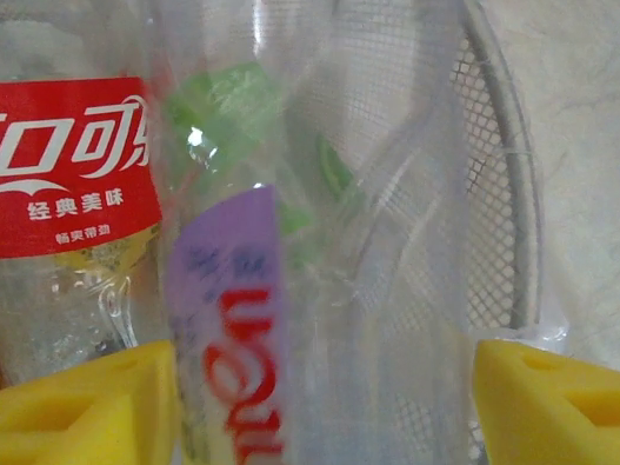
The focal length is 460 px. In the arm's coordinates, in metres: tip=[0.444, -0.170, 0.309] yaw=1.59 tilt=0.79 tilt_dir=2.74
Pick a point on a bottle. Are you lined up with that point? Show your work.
Bottle: at (58, 214)
Spot straight below the gripper: (184, 324)
Gap right in the picture: about -0.058 m
Gap up in the picture: about 0.035 m
Picture right, in the arm's axes = (cos(yaw), sin(yaw)) = (cos(1.59), sin(1.59)) = (-0.019, 1.000)
Picture up, in the arm's axes = (-sin(yaw), cos(yaw)) = (-1.000, -0.019)
Move = gap right * picture right + gap up * picture up = -0.058 * (-0.019, 1.000) + 0.035 * (-1.000, -0.019) = (-0.034, -0.059) m
New position = tip + move = (0.444, -0.170) + (-0.034, -0.059) = (0.410, -0.229) m
Distance to move = sqrt((-0.034)^2 + (-0.059)^2) = 0.068 m
Lined up (within 0.02 m)? 0.068 >= 0.02, so no
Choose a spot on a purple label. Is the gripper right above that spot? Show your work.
Purple label: at (222, 285)
Spot straight below the gripper: (184, 324)
Gap right in the picture: about -0.024 m, after correcting for the viewing angle (in raw pixels, the point is right of the landing spot)
Gap up in the picture: about 0.014 m
Picture right, in the arm's axes = (cos(yaw), sin(yaw)) = (cos(1.59), sin(1.59)) = (-0.019, 1.000)
Picture up, in the arm's axes = (-sin(yaw), cos(yaw)) = (-1.000, -0.019)
Move = gap right * picture right + gap up * picture up = -0.024 * (-0.019, 1.000) + 0.014 * (-1.000, -0.019) = (-0.014, -0.024) m
New position = tip + move = (0.444, -0.170) + (-0.014, -0.024) = (0.430, -0.194) m
Distance to move = sqrt((-0.014)^2 + (-0.024)^2) = 0.028 m
Lined up (within 0.02 m)? 0.028 >= 0.02, so no
